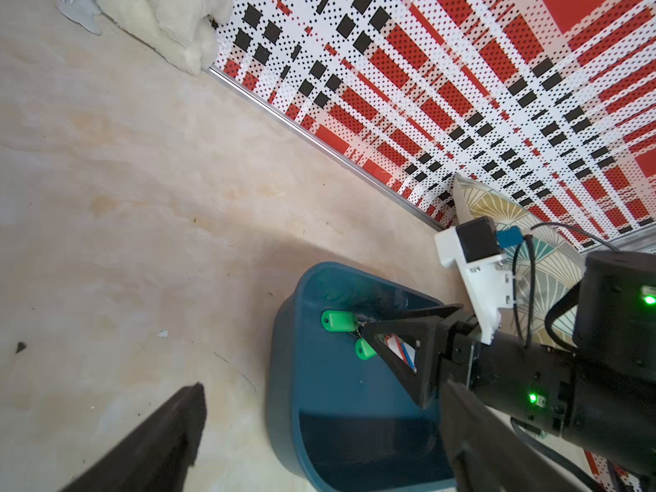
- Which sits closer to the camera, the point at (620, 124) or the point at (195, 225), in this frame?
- The point at (195, 225).
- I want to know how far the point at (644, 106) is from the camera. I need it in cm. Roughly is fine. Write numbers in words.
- Forty-four centimetres.
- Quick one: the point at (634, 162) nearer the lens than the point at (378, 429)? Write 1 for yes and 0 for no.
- 0
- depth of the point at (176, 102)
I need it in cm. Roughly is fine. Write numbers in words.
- Thirty-one centimetres.
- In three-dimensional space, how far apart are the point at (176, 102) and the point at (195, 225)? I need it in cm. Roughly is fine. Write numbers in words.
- Fifteen centimetres.
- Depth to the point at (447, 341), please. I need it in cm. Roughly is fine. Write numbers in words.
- Twenty-two centimetres.
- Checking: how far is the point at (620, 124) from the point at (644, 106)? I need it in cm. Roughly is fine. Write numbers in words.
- Three centimetres.
